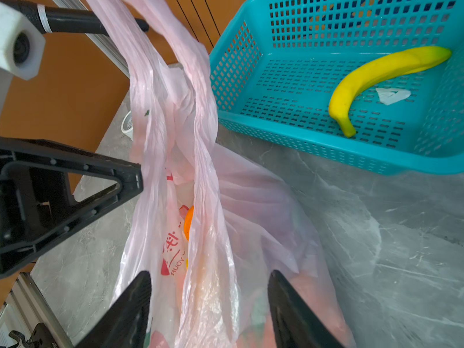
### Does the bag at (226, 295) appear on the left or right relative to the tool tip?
Right

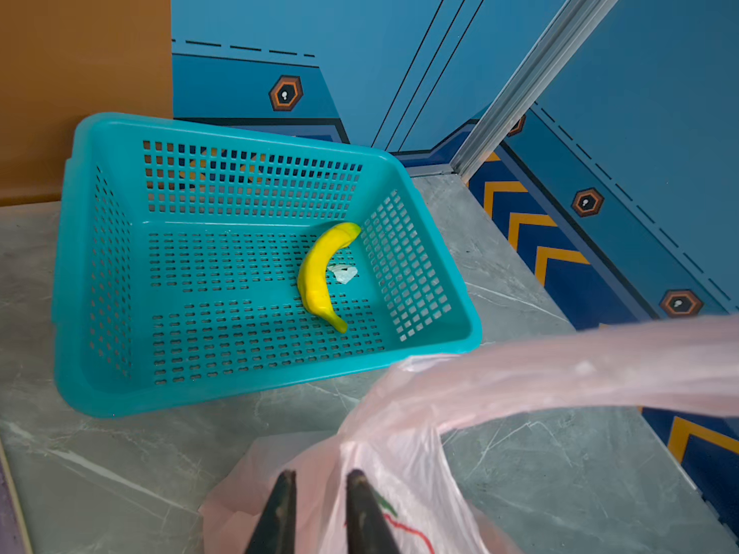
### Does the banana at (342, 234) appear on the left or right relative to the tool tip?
Right

